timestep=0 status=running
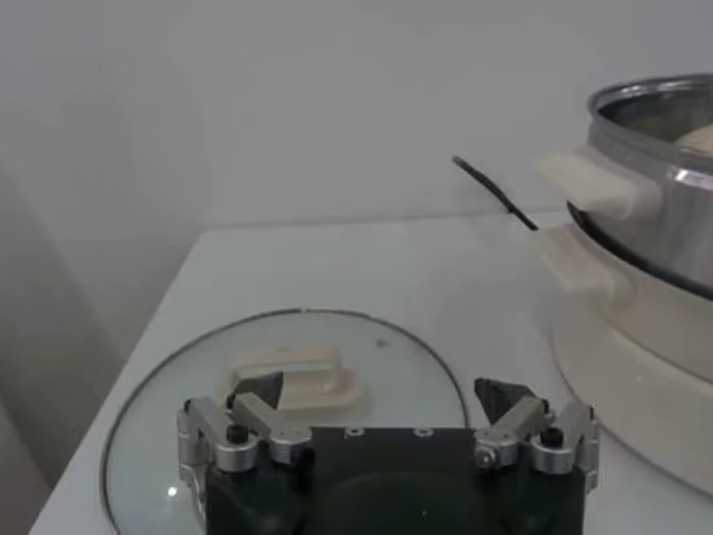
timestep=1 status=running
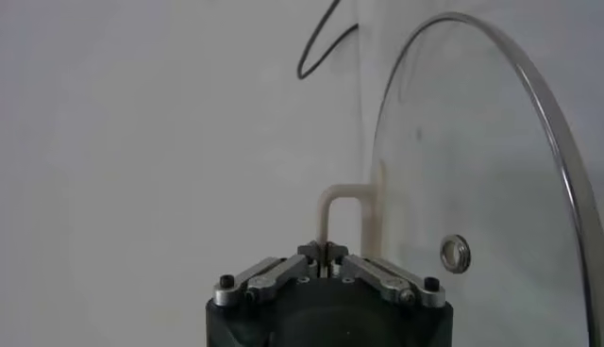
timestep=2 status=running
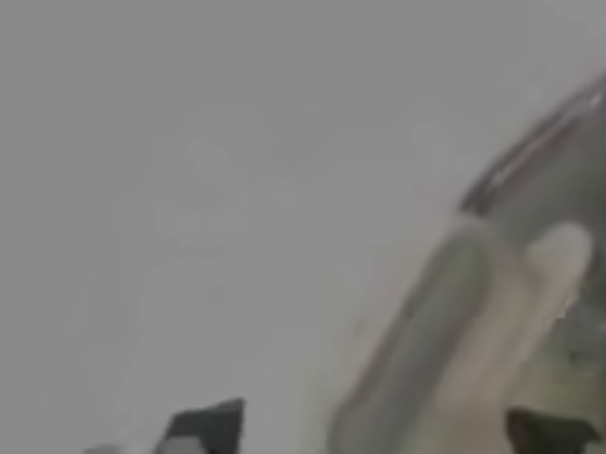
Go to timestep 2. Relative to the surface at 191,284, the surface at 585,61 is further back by 10.2 centimeters.
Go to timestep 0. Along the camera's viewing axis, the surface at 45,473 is 94.5 centimeters out.
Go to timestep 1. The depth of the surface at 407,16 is 34.8 centimeters.
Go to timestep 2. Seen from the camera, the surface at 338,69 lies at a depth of 59.2 centimeters.
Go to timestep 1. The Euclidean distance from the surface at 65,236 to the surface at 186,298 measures 24.3 centimeters.
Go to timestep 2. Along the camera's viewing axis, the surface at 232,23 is 56.0 centimeters out.
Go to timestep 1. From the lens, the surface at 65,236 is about 55.4 centimeters away.
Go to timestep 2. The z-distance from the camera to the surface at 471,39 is 62.9 centimeters.
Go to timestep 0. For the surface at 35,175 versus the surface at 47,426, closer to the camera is the surface at 35,175.
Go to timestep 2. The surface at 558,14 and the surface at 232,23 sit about 25.5 centimeters from each other.
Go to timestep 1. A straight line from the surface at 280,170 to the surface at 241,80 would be 17.4 centimeters long.
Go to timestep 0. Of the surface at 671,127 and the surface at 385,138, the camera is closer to the surface at 671,127.
